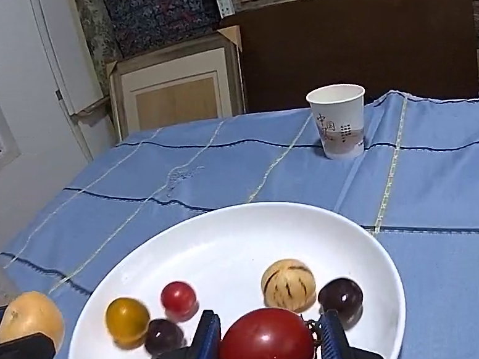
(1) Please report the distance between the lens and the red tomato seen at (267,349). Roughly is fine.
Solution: About 11 cm from the camera.
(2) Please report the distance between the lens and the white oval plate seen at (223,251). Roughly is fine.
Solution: About 36 cm from the camera.
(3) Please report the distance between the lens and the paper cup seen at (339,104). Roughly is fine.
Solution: About 43 cm from the camera.
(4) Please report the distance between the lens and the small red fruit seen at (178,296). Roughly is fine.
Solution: About 30 cm from the camera.
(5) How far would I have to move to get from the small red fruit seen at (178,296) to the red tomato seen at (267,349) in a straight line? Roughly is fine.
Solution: Roughly 20 cm.
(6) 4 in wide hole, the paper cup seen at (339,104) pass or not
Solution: yes
